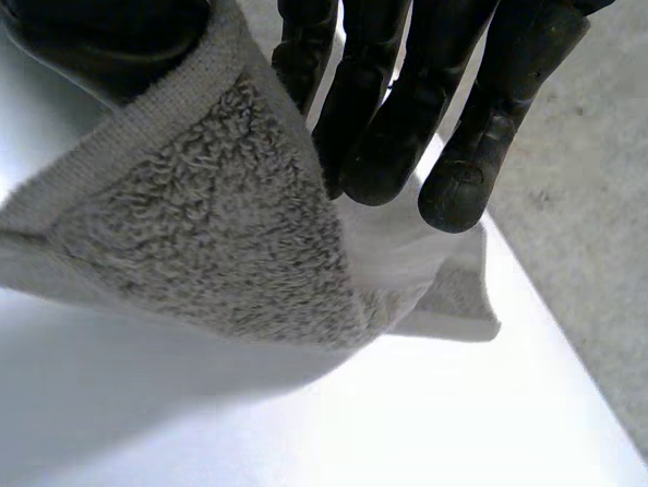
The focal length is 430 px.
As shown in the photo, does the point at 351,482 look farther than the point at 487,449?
No

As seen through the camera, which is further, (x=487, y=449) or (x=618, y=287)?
(x=618, y=287)

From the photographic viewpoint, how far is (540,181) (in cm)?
59.0

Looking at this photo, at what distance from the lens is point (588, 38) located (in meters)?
0.543

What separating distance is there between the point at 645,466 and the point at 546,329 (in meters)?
0.207

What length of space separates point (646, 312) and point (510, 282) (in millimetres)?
168

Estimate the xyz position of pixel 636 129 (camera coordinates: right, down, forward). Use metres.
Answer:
(0.381, -0.139, 0.522)

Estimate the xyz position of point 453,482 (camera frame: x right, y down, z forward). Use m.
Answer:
(0.078, 0.144, 0.262)

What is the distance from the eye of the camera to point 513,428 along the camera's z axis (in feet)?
1.130

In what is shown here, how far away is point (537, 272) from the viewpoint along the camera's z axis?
1.975 ft

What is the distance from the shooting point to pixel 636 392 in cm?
54.8

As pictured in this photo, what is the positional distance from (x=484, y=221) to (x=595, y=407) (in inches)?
10.45

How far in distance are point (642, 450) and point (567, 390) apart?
16.6 cm

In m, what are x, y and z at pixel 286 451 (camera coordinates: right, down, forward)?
(-0.017, 0.096, 0.200)

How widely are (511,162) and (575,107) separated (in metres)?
0.102

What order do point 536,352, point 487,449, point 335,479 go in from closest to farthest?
point 335,479 < point 487,449 < point 536,352

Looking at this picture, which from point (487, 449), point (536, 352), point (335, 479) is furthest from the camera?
point (536, 352)

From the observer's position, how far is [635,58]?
0.517 metres

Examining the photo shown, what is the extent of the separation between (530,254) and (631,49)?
0.915 feet

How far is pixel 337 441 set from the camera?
22.1cm

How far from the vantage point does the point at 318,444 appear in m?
0.212

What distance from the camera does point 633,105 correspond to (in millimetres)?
522
